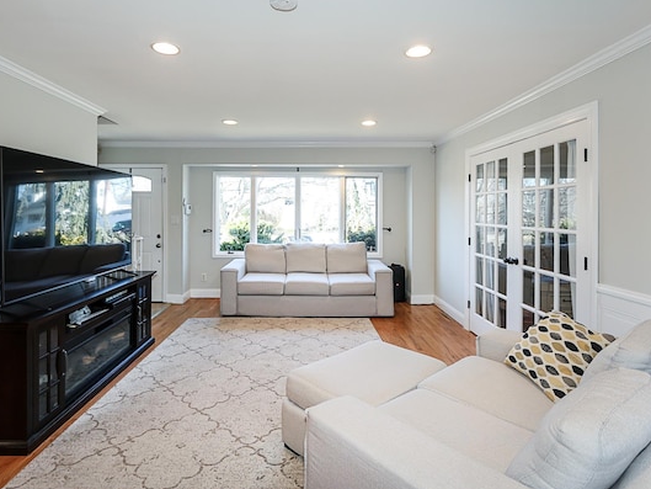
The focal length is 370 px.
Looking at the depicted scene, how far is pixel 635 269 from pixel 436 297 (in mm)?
3211

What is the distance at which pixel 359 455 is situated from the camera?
1.09m

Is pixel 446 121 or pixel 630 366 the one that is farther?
pixel 446 121

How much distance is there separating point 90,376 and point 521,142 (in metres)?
3.91

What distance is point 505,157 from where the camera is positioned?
11.3 ft

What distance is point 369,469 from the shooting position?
105cm

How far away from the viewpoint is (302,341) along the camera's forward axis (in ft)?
12.4

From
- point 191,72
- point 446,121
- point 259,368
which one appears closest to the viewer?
point 191,72

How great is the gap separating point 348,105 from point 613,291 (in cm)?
247

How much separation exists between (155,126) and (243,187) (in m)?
1.70

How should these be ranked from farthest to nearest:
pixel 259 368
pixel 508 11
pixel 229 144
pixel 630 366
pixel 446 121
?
pixel 229 144, pixel 446 121, pixel 259 368, pixel 508 11, pixel 630 366

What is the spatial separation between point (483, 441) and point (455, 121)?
3419 millimetres

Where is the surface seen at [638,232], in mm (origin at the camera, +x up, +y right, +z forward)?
(70, 1757, 2104)

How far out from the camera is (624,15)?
1.86m

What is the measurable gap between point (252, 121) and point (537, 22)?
283cm

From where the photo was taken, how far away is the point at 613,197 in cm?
226

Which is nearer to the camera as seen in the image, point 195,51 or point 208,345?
point 195,51

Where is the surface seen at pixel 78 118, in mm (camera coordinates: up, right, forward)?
(1116, -2199, 3207)

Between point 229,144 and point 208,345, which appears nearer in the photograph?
point 208,345

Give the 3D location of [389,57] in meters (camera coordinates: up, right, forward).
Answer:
(1.20, 0.41, 2.34)

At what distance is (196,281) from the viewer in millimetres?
5661

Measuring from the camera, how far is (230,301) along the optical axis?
180 inches

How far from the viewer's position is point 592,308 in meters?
2.45
